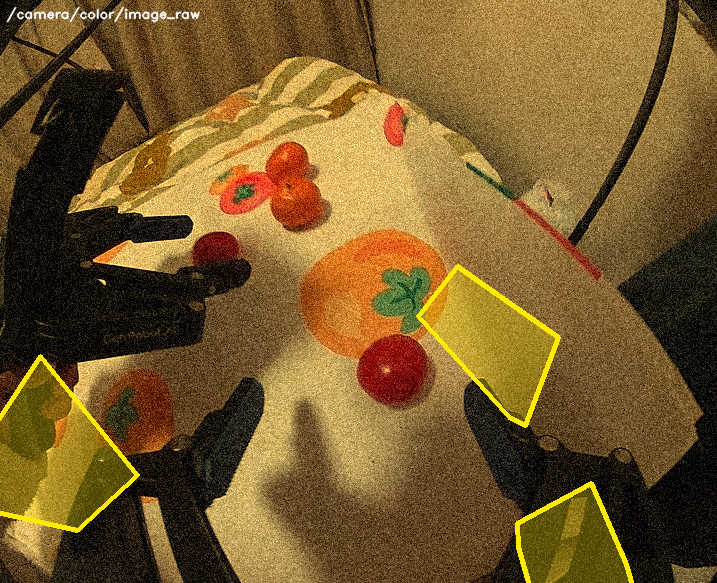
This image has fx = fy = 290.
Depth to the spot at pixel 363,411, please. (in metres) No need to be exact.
About 0.14 meters

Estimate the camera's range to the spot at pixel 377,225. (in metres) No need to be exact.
About 0.20 meters

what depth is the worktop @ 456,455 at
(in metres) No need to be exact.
About 0.12 meters

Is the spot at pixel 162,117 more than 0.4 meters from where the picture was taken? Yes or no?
Yes

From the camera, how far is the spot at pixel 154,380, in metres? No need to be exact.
About 0.16 meters

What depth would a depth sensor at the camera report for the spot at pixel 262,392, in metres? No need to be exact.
About 0.11 meters

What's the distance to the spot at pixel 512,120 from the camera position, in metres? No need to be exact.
About 0.56 meters

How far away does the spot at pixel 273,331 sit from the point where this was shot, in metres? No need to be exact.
About 0.17 meters

